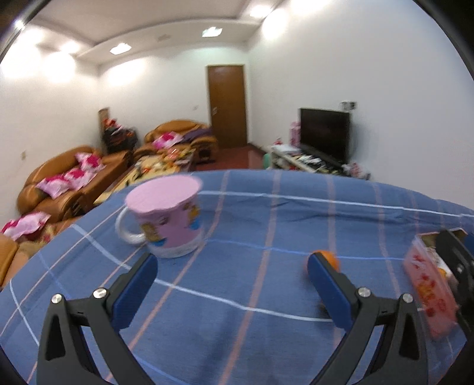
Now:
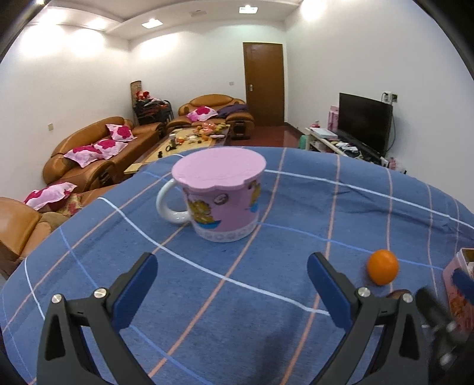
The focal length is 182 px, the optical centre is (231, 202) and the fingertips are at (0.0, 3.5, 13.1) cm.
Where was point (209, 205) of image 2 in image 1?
[155, 226]
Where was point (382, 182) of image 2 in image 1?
[323, 189]
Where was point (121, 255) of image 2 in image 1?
[90, 274]
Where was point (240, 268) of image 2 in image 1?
[186, 277]
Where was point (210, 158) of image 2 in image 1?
[156, 186]
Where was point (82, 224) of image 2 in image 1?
[57, 248]
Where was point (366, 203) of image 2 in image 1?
[306, 210]
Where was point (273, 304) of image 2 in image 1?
[213, 305]
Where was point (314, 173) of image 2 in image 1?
[255, 189]
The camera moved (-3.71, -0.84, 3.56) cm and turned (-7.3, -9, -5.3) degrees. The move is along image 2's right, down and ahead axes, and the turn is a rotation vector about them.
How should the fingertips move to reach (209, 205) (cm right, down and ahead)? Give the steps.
Match in image 1: (155, 226)
Lens distortion: too large to triangulate
Estimated depth: about 17.3 cm
Right of the camera = (x - centre x) * depth / focal length = (209 - 231) * 17.3 / 182 = -2.1 cm
Down from the camera = (y - centre y) * depth / focal length = (205 - 202) * 17.3 / 182 = 0.3 cm
Offset = (right, down, depth) - fingertips = (-2.1, 0.3, 17.3) - (0.0, 3.5, 13.1) = (-2.1, -3.2, 4.2) cm
Between the fingers? no
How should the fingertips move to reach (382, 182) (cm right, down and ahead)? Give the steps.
Match in image 1: (323, 189)
Lens distortion: too large to triangulate
Estimated depth: about 19.7 cm
Right of the camera: about 22.1 cm
Down from the camera: about -2.9 cm
Offset = (right, down, depth) - fingertips = (22.1, -2.9, 19.7) - (0.0, 3.5, 13.1) = (22.1, -6.4, 6.6) cm
Between the fingers? no
